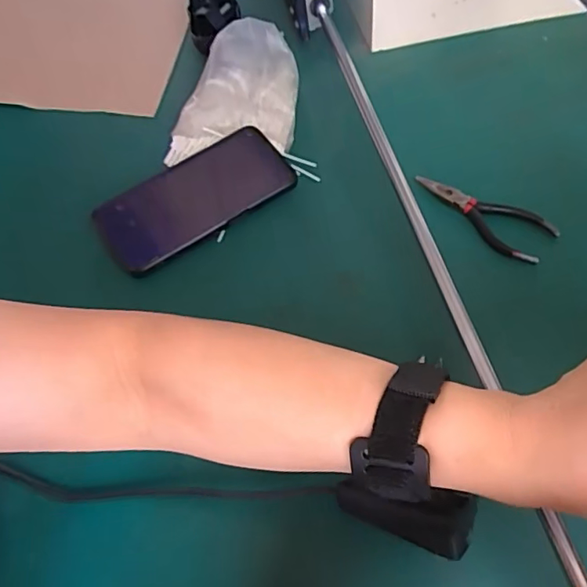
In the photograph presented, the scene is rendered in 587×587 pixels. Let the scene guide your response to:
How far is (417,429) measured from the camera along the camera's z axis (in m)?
0.22

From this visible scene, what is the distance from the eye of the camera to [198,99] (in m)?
0.54

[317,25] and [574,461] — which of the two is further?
[317,25]

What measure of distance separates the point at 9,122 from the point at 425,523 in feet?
1.84

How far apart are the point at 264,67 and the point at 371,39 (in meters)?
0.12

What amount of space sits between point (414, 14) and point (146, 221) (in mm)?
358

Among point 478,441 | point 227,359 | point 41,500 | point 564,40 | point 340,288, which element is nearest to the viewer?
point 478,441

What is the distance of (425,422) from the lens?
0.21 m

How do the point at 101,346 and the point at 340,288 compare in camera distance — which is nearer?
the point at 101,346

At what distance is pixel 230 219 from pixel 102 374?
23.0 cm

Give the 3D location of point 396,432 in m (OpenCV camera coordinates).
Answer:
(0.045, 0.060, 0.220)

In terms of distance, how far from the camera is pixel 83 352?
0.838ft

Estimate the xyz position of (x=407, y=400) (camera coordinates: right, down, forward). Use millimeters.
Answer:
(50, 46, 220)

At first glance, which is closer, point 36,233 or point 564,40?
point 36,233

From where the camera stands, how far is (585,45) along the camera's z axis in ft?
1.87

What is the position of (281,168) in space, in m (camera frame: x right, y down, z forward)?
(-0.007, -0.108, 0.485)

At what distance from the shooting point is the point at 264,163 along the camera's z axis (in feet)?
1.60

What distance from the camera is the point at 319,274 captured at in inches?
17.75

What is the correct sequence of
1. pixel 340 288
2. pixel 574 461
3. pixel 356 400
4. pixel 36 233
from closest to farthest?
1. pixel 574 461
2. pixel 356 400
3. pixel 340 288
4. pixel 36 233

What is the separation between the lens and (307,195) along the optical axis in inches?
19.19

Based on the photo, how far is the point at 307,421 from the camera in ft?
0.78

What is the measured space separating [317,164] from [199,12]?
0.776 ft

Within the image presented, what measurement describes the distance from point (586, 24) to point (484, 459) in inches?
22.90
